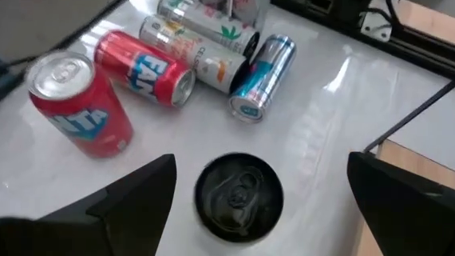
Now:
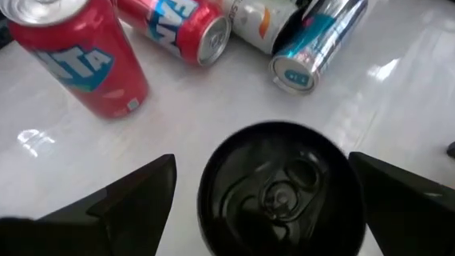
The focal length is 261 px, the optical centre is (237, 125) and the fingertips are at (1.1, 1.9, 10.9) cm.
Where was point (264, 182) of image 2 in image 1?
[228, 188]
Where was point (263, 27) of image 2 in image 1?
[220, 75]
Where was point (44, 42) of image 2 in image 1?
[61, 109]
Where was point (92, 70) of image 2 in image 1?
[94, 124]
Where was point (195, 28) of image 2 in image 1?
[169, 81]
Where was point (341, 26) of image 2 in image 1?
[278, 70]
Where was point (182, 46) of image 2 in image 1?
[158, 95]
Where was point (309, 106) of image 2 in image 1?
[261, 130]
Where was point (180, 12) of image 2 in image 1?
[155, 69]
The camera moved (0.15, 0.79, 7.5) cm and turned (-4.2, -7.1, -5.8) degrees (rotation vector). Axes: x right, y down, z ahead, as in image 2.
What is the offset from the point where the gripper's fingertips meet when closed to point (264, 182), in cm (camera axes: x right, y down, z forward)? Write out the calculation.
Same point in image 1: (228, 188)
Lens distortion: small
Without the rotation = (228, 188) rotated by (4.2, 7.1, 5.8) degrees = (255, 169)
Parallax in y = 169 - 182 = -13 px
Pixels from centre = 169 - 125 = 44 px
Depth = (focal length * move down - pixels from centre * move ahead) / parallax = (261 * 0.79 - 44 * 7.5) / (-13) = (206.19 - 330) / (-13) = -123.81 / (-13) = 9.5 cm
Right of the camera = (x - centre x) * depth / focal length = (264 - 237) * 9.5 / 261 = 1.0 cm
Down from the camera = (y - centre y) * depth / focal length = (182 - 125) * 9.5 / 261 = 2.1 cm
From the fingertips = (right, down, depth) - fingertips = (1.0, 2.1, 9.5) - (1.1, 1.9, 10.9) = (-0.1, 0.2, -1.4) cm
If I closed now, would that point be between the fingertips? yes
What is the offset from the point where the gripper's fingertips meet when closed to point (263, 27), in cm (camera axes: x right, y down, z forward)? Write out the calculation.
Same point in image 1: (220, 75)
Lens distortion: small
Without the rotation = (220, 75) rotated by (4.2, 7.1, 5.8) degrees = (259, 55)
Parallax in y = 55 - 27 = 28 px
Pixels from centre = 55 - 125 = -70 px
Depth = (focal length * move down - pixels from centre * move ahead) / parallax = (261 * 0.79 - (-70) * 7.5) / 28 = (206.19 - (-525)) / 28 = 731.19 / 28 = 26.1 cm
Right of the camera = (x - centre x) * depth / focal length = (263 - 237) * 26.1 / 261 = 2.6 cm
Down from the camera = (y - centre y) * depth / focal length = (27 - 125) * 26.1 / 261 = -9.8 cm
From the fingertips = (right, down, depth) - fingertips = (2.6, -9.8, 26.1) - (1.1, 1.9, 10.9) = (1.5, -11.7, 15.2) cm
If I closed now, would that point be between the fingertips? no
